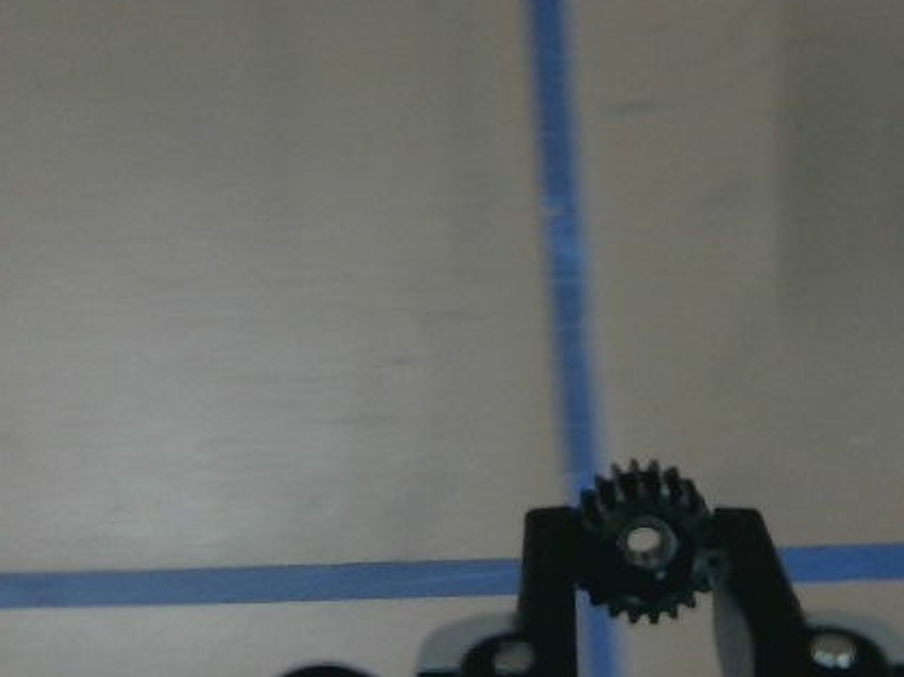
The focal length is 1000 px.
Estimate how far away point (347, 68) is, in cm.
24.4
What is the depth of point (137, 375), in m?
0.25
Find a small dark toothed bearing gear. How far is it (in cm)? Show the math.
Location: (643, 518)
Edges: (645, 468), (645, 615)
Size in the image = 615 − 468 = 147 px
True size ≈ 2.1 cm
Distance = focal length × true size / size in the image = 1000 × 2.1 / 147 = 14.3 cm
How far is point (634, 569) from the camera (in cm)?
14.6
